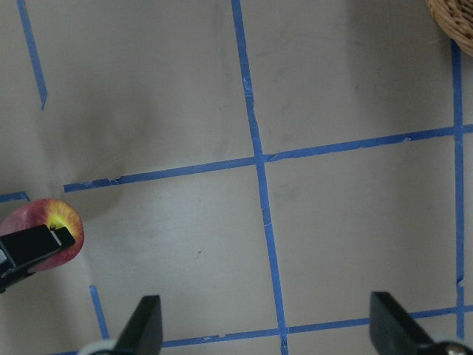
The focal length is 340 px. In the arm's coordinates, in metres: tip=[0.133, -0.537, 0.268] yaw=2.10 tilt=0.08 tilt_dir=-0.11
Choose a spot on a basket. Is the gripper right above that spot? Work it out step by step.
Basket: at (452, 15)
Going straight down, the gripper lands at: (258, 190)
Gap right in the picture ≈ 0.179 m
Gap up in the picture ≈ 0.179 m
Picture right, in the arm's axes = (cos(yaw), sin(yaw)) = (cos(2.10), sin(2.10)) = (-0.505, 0.863)
Picture up, in the arm's axes = (-sin(yaw), cos(yaw)) = (-0.863, -0.505)
Move = gap right * picture right + gap up * picture up = 0.179 * (-0.505, 0.863) + 0.179 * (-0.863, -0.505) = (-0.245, 0.064) m
New position = tip + move = (0.133, -0.537) + (-0.245, 0.064) = (-0.112, -0.473) m
Distance to move = sqrt((-0.245)^2 + 0.064^2) = 0.253 m
Lined up (within 0.02 m)? 0.253 >= 0.02, so no
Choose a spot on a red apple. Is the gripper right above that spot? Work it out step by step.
Red apple: at (52, 212)
Going straight down, the gripper lands at: (258, 190)
Gap right in the picture ≈ -0.222 m
Gap up in the picture ≈ -0.009 m
Picture right, in the arm's axes = (cos(yaw), sin(yaw)) = (cos(2.10), sin(2.10)) = (-0.505, 0.863)
Picture up, in the arm's axes = (-sin(yaw), cos(yaw)) = (-0.863, -0.505)
Move = gap right * picture right + gap up * picture up = -0.222 * (-0.505, 0.863) + (-0.009) * (-0.863, -0.505) = (0.120, -0.187) m
New position = tip + move = (0.133, -0.537) + (0.120, -0.187) = (0.253, -0.724) m
Distance to move = sqrt(0.120^2 + (-0.187)^2) = 0.222 m
Lined up (within 0.02 m)? 0.222 >= 0.02, so no
